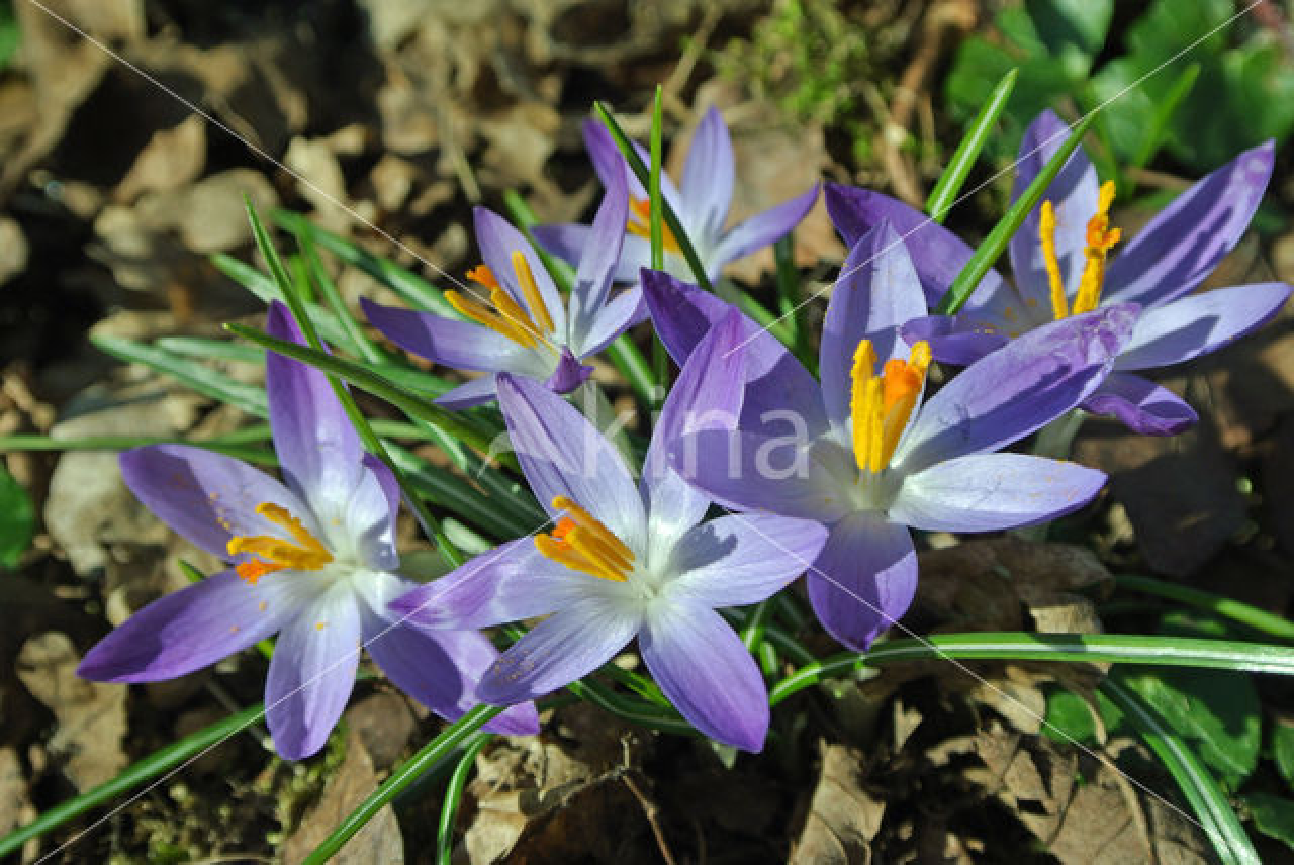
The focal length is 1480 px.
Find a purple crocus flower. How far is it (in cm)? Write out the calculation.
Position in the image: (890, 431)
Endpoints: (676, 443), (1104, 374)
Apparent span = √((1104 - 676)² + (443 - 374)²) = 434 px
Real span ≈ 5.4 cm
Depth = focal length × real span / apparent span = 1480 × 5.4 / 434 = 18.4 cm
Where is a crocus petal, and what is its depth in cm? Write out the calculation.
Position in the image: (692, 415)
Endpoints: (654, 548), (732, 310)
Apparent span = √((732 - 654)² + (548 - 310)²) = 250 px
Real span ≈ 3.0 cm
Depth = focal length × real span / apparent span = 1480 × 3.0 / 250 = 17.8 cm
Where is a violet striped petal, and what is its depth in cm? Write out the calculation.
Position in the image: (191, 629)
Endpoints: (77, 671), (292, 591)
Apparent span = √((292 - 77)² + (671 - 591)²) = 229 px
Real span ≈ 3.1 cm
Depth = focal length × real span / apparent span = 1480 × 3.1 / 229 = 20.0 cm
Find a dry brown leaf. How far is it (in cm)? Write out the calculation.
Position in the image: (75, 710)
Endpoints: (37, 635), (110, 779)
Apparent span = √((110 - 37)² + (779 - 635)²) = 161 px
Real span ≈ 2.6 cm
Depth = focal length × real span / apparent span = 1480 × 2.6 / 161 = 23.9 cm
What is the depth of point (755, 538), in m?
0.178
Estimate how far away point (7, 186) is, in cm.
31.2
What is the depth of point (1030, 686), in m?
0.204
